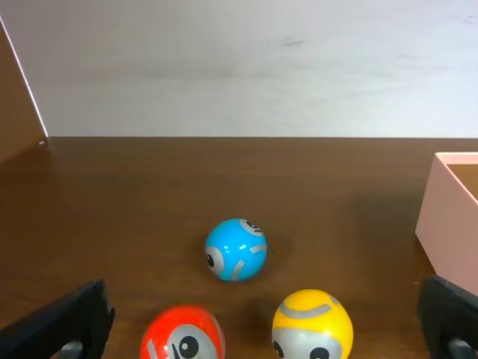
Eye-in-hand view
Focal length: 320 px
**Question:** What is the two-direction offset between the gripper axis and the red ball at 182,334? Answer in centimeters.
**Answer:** It's 5.4 cm left and 10.9 cm down.

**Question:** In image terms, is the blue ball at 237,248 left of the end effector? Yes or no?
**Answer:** yes

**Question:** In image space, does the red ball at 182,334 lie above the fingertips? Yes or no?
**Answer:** No.

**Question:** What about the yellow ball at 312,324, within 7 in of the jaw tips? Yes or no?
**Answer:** yes

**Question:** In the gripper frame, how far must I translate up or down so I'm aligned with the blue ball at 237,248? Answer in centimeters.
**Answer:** Shift 11.2 cm down.

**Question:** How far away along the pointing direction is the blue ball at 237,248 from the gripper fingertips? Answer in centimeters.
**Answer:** Looks like 16.5 cm.

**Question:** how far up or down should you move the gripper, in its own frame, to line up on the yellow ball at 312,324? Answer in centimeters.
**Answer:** Go 10.9 cm down.

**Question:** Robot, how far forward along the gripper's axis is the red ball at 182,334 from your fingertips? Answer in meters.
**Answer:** 0.072 m more.

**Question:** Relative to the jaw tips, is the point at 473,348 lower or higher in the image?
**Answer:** In the image, the point at 473,348 appears lower than the jaw tips.

